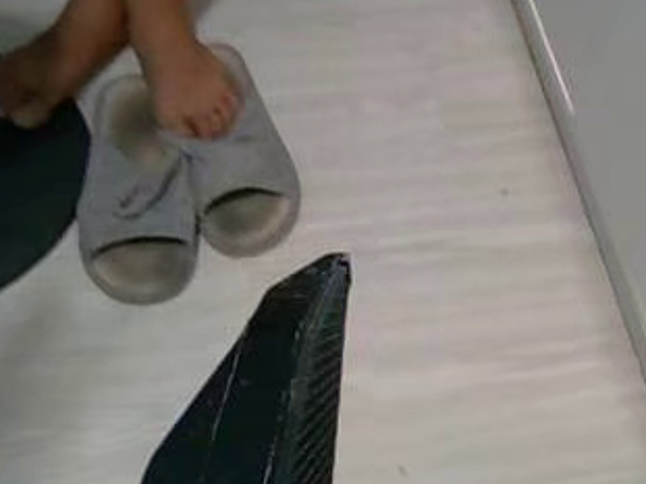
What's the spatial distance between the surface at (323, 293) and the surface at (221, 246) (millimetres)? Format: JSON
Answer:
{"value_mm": 763}
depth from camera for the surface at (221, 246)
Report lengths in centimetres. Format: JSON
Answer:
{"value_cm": 85.5}
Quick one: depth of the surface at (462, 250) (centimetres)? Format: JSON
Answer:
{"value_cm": 85.3}
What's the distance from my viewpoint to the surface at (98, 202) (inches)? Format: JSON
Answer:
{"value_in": 34.0}
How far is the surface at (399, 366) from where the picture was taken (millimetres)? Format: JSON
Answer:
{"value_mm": 789}
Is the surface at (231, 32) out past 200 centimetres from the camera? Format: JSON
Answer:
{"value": false}
